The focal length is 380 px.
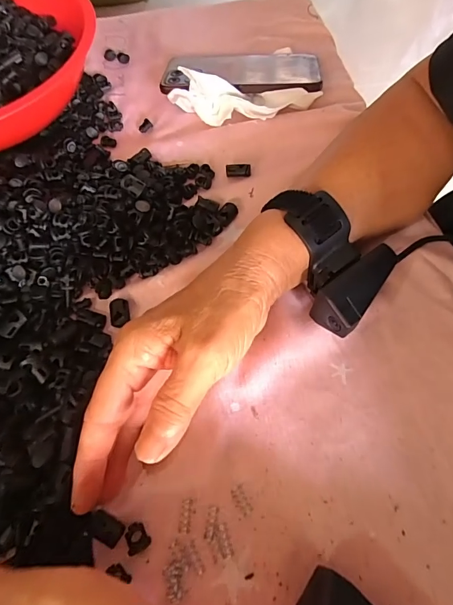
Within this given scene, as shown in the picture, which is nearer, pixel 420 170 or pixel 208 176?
pixel 420 170

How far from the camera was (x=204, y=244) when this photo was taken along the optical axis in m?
0.31

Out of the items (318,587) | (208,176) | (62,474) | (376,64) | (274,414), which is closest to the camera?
(318,587)

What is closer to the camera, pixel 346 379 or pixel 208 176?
pixel 346 379

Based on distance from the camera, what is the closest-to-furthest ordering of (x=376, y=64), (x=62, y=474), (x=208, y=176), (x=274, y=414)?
(x=62, y=474), (x=274, y=414), (x=208, y=176), (x=376, y=64)

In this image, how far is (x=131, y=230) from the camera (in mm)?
300

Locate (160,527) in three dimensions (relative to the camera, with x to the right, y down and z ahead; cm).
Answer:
(-3.7, 12.6, 24.9)

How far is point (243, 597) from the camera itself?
0.768 ft

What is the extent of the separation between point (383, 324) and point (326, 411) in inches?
2.88

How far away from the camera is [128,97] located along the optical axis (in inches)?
14.94

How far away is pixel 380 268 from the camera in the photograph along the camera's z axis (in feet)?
0.84

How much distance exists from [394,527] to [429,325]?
0.413 feet

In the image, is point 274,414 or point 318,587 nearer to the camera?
point 318,587

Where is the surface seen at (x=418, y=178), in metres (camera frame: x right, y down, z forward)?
(0.142, -0.094, 0.262)

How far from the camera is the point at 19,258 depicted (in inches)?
11.43

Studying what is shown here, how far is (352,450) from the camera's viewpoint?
0.25m

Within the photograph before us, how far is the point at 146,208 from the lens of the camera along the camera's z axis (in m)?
0.30

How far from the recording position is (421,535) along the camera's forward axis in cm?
23.4

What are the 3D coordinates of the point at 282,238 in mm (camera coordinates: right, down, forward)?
(36, -43, 234)

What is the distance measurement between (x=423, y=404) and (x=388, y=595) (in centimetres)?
10.2

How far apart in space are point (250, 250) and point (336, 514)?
16.3 centimetres

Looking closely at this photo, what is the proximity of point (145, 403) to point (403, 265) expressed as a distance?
20.9 cm

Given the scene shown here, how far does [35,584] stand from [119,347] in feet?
0.32
